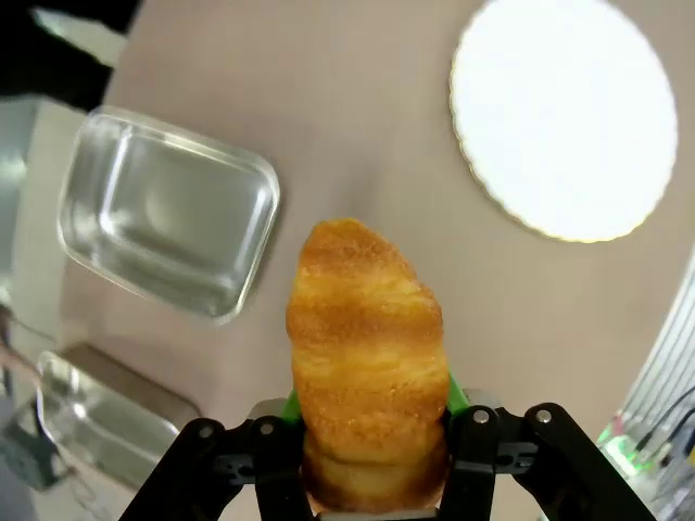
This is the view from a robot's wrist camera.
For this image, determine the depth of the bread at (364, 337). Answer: 0.10 metres
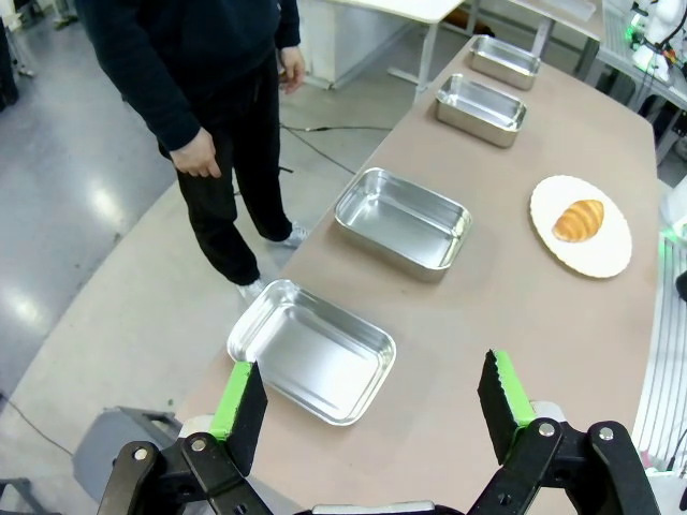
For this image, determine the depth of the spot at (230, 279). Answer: 1.45 metres
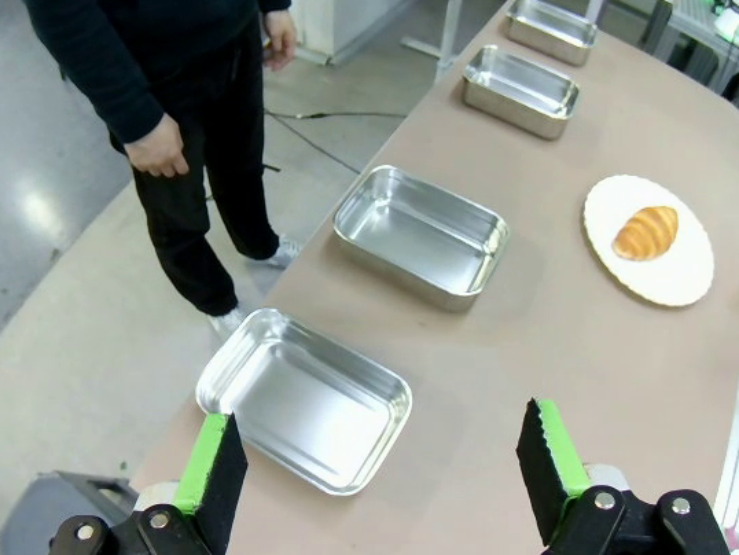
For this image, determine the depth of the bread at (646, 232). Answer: 0.60 metres
